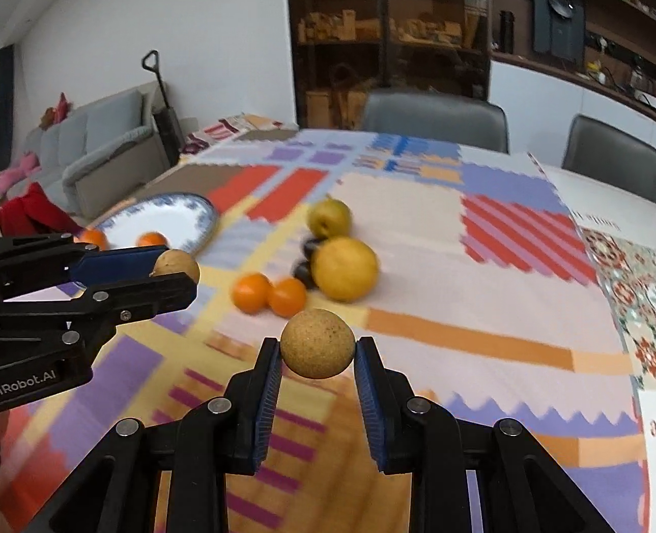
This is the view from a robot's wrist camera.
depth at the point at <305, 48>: 1142 mm
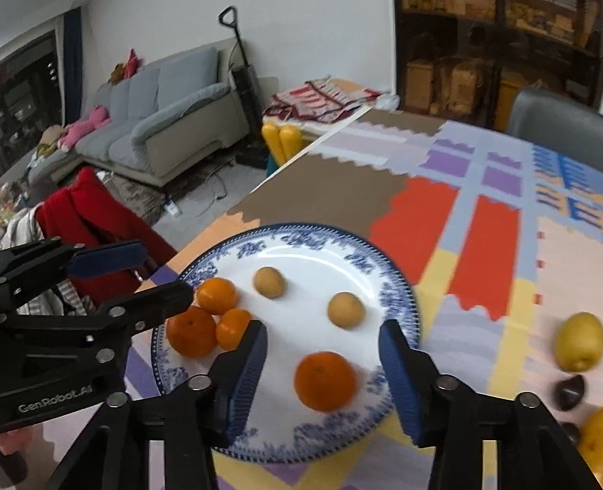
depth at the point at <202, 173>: 1985 mm
